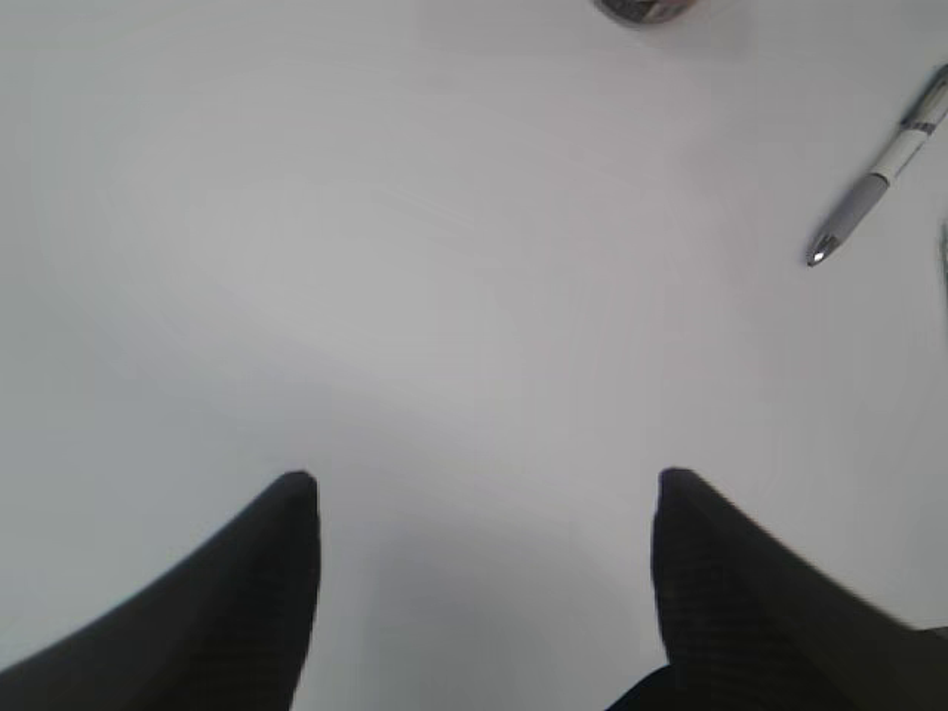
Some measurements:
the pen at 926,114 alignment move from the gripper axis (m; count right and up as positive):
[0.208, 0.044]
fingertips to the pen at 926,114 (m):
0.335
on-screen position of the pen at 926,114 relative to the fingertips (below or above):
above
